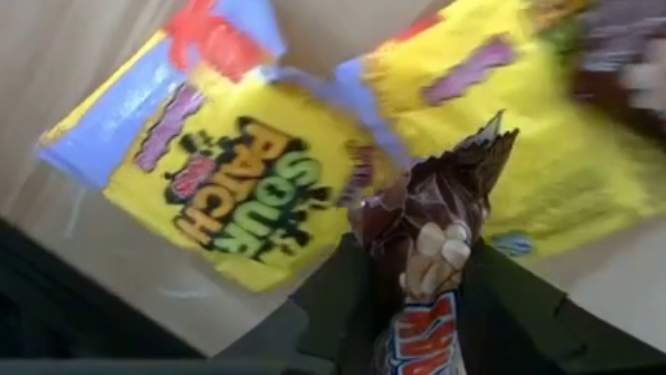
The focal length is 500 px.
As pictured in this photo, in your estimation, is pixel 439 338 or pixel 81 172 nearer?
pixel 439 338

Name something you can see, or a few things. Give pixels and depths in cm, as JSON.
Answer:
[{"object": "brown bar", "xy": [426, 292], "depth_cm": 9.1}]

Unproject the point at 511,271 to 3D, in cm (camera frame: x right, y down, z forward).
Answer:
(3.0, 1.4, 8.4)

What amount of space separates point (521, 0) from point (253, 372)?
0.105 m

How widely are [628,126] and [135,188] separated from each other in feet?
0.409

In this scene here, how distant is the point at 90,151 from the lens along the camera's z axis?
0.439 ft

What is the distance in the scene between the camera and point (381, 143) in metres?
0.129

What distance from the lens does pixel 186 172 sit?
0.428 feet

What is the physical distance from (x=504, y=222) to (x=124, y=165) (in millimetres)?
102

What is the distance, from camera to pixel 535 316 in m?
0.068

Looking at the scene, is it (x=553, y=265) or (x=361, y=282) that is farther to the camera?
(x=553, y=265)

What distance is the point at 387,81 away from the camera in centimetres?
12.3

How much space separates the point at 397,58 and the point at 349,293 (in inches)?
2.58

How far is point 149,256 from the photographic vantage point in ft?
0.555

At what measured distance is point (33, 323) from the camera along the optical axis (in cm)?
16.2

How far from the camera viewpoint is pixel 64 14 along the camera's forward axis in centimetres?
13.5

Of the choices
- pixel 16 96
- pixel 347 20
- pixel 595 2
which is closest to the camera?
pixel 595 2

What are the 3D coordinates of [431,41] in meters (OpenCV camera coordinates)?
(0.024, -0.035, 0.118)
